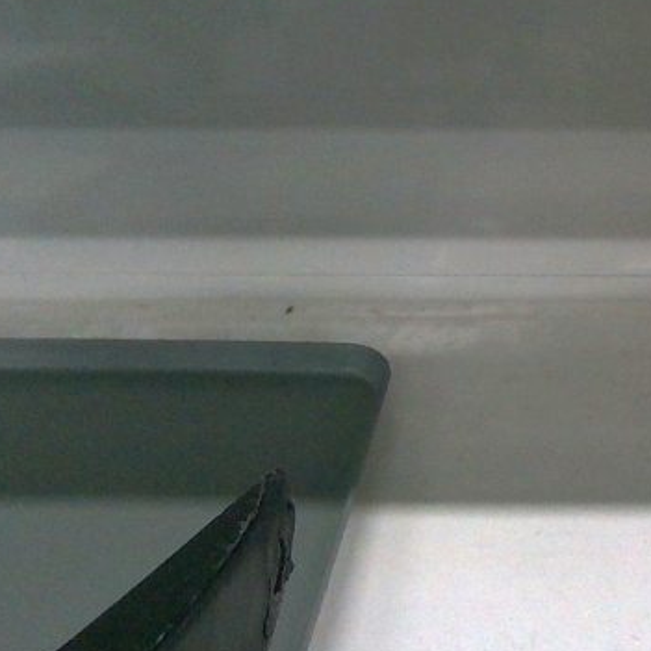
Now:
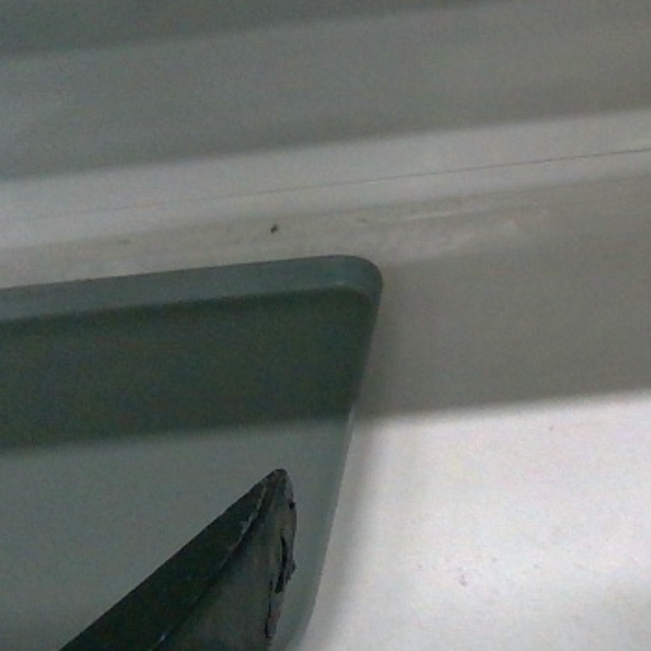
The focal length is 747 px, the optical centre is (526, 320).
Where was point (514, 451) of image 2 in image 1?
[500, 551]
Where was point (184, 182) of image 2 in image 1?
[210, 257]
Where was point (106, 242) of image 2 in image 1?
[125, 304]
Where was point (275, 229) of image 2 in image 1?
[290, 310]
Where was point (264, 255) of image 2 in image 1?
[276, 334]
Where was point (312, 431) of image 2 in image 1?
[308, 511]
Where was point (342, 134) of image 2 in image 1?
[366, 230]
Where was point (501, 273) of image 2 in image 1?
[501, 377]
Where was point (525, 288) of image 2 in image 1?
[523, 394]
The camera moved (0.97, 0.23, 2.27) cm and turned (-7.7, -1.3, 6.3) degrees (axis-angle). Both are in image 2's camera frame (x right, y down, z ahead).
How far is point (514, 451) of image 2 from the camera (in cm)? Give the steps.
Same point in image 1: (500, 551)
Lens distortion: small
With the camera's turn undone = (500, 551) rotated by (7.7, 1.3, -6.3) degrees = (537, 445)
Disparity in x = 537 - 514 = 23 px
Pixels from centre = 537 - 526 = 11 px
Depth = (focal length * move right - pixels from centre * move ahead) / disparity = (747 * 0.97 - 11 * 2.27) / 23 = (724.59 - 24.97) / 23 = 699.62 / 23 = 30.4 cm
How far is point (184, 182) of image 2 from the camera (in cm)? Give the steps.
Same point in image 1: (210, 257)
Lens distortion: small
With the camera's turn undone = (210, 257) rotated by (7.7, 1.3, -6.3) degrees = (214, 190)
Disparity in x = 214 - 184 = 30 px
Pixels from centre = 214 - 526 = -312 px
Depth = (focal length * move right - pixels from centre * move ahead) / disparity = (747 * 0.97 - (-312) * 2.27) / 30 = (724.59 - (-708.24)) / 30 = 1432.83 / 30 = 47.8 cm
